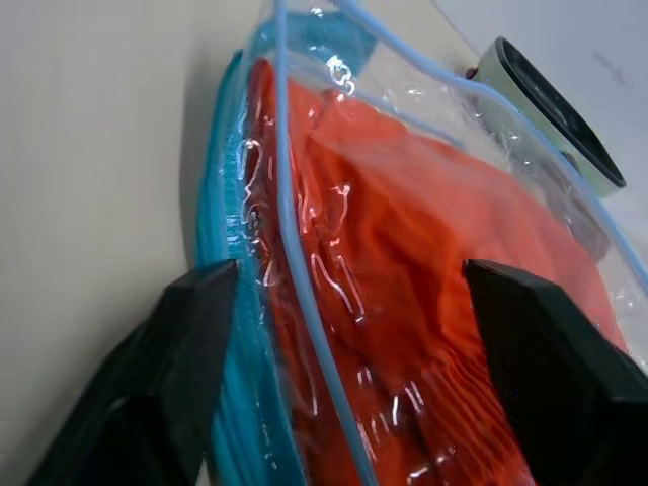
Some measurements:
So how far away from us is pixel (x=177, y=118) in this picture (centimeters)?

14 cm.

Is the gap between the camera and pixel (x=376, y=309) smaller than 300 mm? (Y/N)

Y.

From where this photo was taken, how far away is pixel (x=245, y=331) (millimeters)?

94 mm.

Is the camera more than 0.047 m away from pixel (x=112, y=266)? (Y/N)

Y.

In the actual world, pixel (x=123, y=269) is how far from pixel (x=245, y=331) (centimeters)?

4 cm.

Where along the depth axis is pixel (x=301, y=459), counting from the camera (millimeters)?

86 mm.

